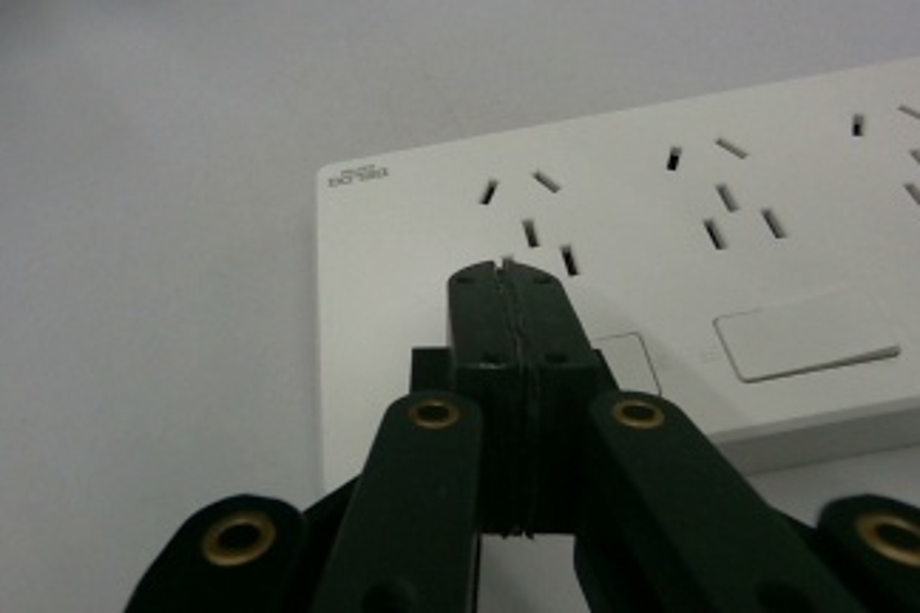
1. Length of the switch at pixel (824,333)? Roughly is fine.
around 1 in
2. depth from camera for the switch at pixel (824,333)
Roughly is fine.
around 4 in
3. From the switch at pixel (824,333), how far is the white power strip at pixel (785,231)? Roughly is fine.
around 1 in
